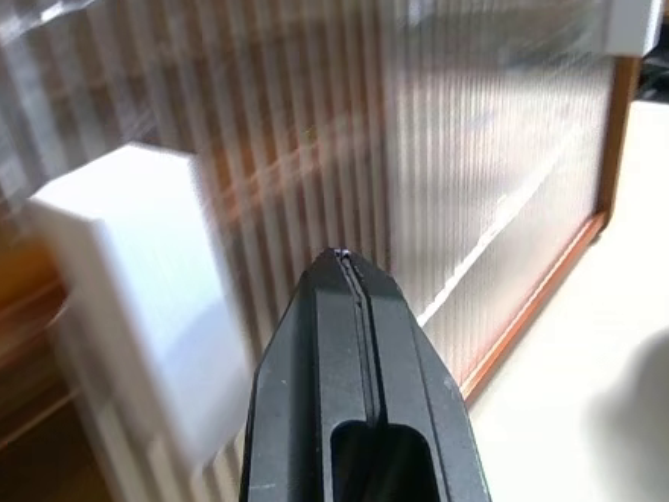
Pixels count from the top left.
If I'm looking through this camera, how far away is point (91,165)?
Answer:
Around 0.085 m
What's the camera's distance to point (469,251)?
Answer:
Around 0.225 m
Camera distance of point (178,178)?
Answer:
Around 0.081 m
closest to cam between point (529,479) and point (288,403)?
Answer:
Point (288,403)
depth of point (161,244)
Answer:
Around 0.081 m
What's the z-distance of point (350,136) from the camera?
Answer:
Around 0.148 m
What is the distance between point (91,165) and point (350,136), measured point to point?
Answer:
Around 0.076 m
